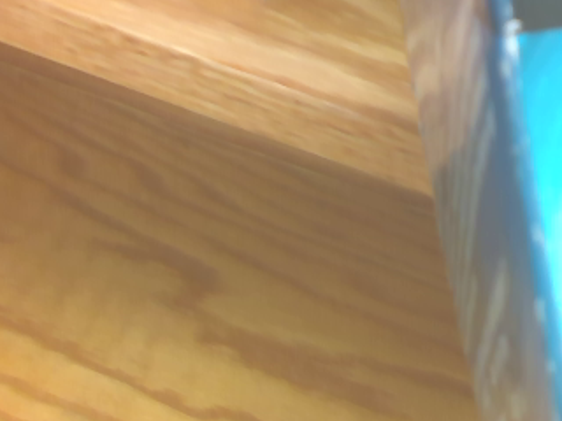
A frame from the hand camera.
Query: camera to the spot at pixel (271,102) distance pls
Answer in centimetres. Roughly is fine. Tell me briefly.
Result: The estimated depth of the spot at pixel (271,102) from the camera is 28 centimetres.
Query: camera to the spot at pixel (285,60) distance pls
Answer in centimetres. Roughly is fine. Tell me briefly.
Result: The estimated depth of the spot at pixel (285,60) from the camera is 28 centimetres.
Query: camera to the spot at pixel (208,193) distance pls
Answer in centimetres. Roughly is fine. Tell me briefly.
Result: The estimated depth of the spot at pixel (208,193) from the camera is 70 centimetres.
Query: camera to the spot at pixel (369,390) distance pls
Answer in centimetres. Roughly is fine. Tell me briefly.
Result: The estimated depth of the spot at pixel (369,390) from the camera is 62 centimetres.
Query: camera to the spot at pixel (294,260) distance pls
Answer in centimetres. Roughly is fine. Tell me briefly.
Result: The estimated depth of the spot at pixel (294,260) from the camera is 68 centimetres.
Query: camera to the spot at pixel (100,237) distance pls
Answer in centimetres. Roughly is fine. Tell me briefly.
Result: The estimated depth of the spot at pixel (100,237) from the camera is 66 centimetres.
